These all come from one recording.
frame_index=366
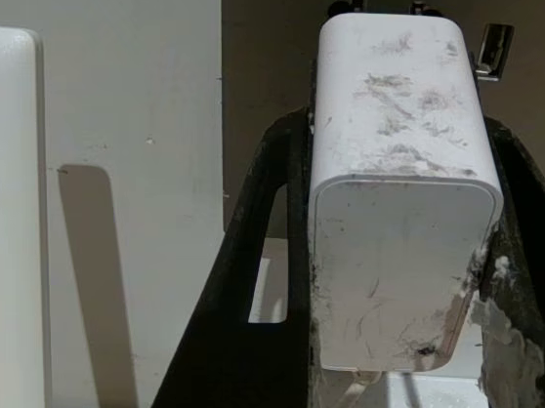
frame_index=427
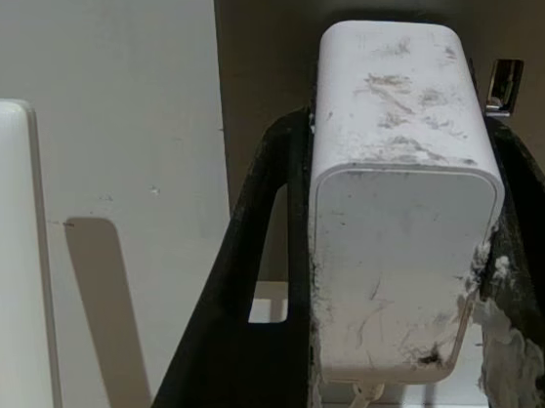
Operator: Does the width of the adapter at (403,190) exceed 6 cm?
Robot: no
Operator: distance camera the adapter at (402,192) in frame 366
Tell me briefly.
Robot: Looks like 10.2 cm.
